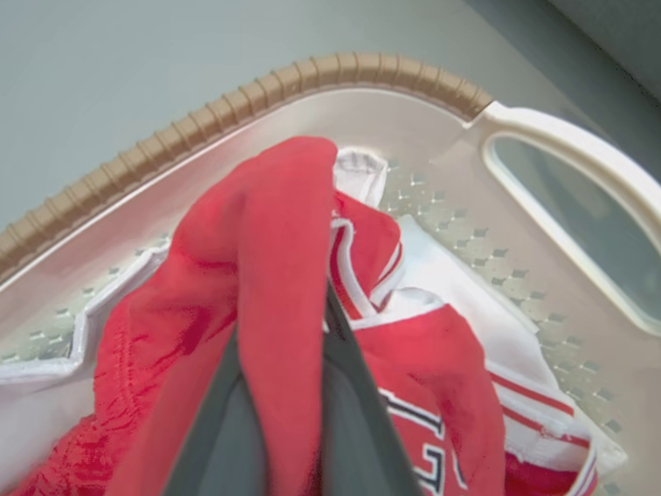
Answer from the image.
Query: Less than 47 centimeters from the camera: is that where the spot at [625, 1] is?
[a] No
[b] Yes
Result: [b]
